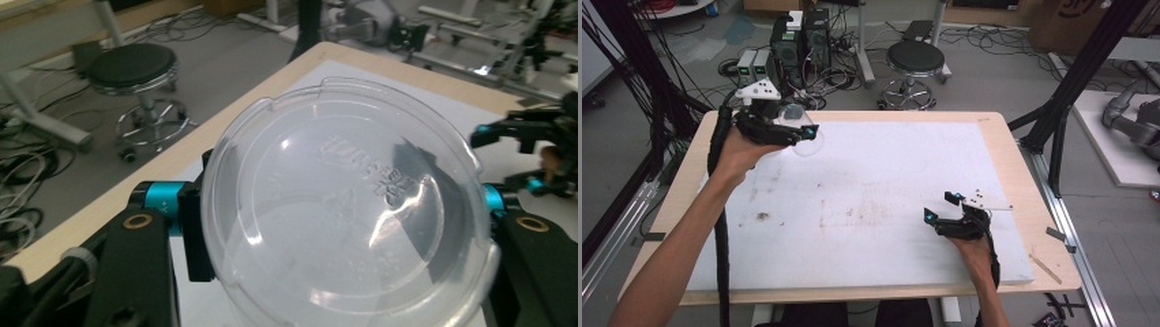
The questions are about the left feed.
The spot at <154, 161> appears at a camera distance of 1.5 feet.
The spot at <232, 51> is at a depth of 6.9 feet.
Taking depth into account, the spot at <232, 51> and the spot at <540, 15> are 5.7 feet apart.
